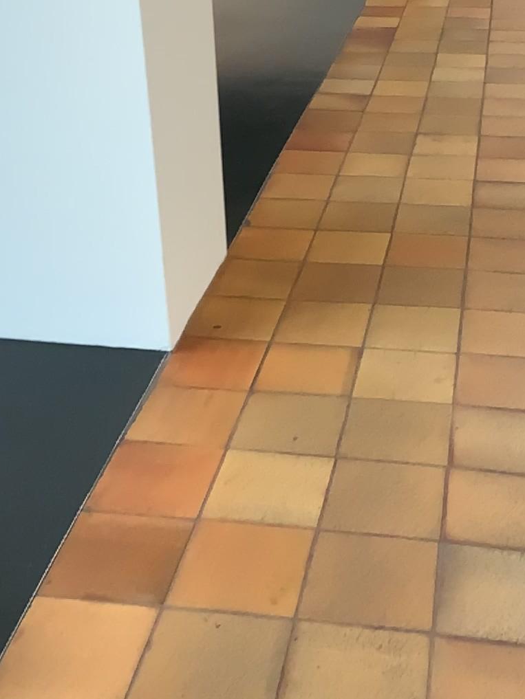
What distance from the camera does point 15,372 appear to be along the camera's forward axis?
2872mm

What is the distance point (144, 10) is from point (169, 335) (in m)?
0.85

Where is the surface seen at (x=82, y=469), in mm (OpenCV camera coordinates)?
(-398, 264, 2487)

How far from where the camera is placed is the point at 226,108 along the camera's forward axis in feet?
15.1

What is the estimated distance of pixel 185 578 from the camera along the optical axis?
2.16 meters

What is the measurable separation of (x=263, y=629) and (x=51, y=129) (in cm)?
130

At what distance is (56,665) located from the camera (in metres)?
1.98

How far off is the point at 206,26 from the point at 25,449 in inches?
49.4

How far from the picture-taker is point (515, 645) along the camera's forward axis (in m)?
1.96

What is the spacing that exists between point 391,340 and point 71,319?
0.84m

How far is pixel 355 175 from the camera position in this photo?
3.95 meters

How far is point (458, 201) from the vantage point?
3.71 m

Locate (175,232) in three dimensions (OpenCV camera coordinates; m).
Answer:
(-0.24, -0.32, 2.96)

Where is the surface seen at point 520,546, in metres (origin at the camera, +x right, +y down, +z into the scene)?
(0.51, 0.39, 2.19)

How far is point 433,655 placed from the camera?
1955mm

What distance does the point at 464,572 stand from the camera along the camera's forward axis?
213cm
